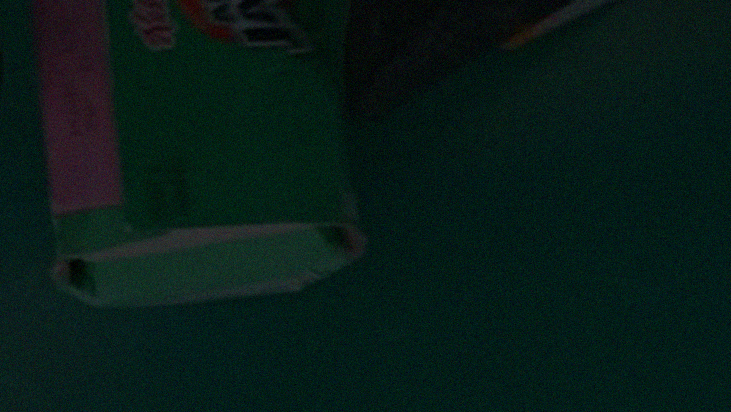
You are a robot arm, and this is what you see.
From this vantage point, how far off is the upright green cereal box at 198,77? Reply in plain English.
The range from the camera to the upright green cereal box at 198,77 is 99 millimeters.
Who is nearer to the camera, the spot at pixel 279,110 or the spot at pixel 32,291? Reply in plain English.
Comparing how far the spot at pixel 279,110 and the spot at pixel 32,291 are from the camera, the nearer is the spot at pixel 279,110.
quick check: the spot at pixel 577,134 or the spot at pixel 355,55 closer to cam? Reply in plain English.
Checking the spot at pixel 577,134 against the spot at pixel 355,55, the one with less depth is the spot at pixel 355,55.
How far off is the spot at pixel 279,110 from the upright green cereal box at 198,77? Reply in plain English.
Going straight from the upright green cereal box at 198,77 to the spot at pixel 279,110 covers 12 millimeters.
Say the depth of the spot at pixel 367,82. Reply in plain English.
In this image, the depth of the spot at pixel 367,82 is roughly 94 millimeters.
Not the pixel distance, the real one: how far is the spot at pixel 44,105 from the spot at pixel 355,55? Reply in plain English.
From the spot at pixel 44,105 to the spot at pixel 355,55 it is 43 millimeters.
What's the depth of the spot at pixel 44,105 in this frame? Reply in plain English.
The distance between the lens and the spot at pixel 44,105 is 102 millimeters.
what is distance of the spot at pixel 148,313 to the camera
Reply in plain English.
As far as I can tell, the spot at pixel 148,313 is 215 millimeters from the camera.
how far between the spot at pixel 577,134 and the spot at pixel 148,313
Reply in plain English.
Measured in 3D, the distance from the spot at pixel 577,134 to the spot at pixel 148,313 is 136 millimeters.
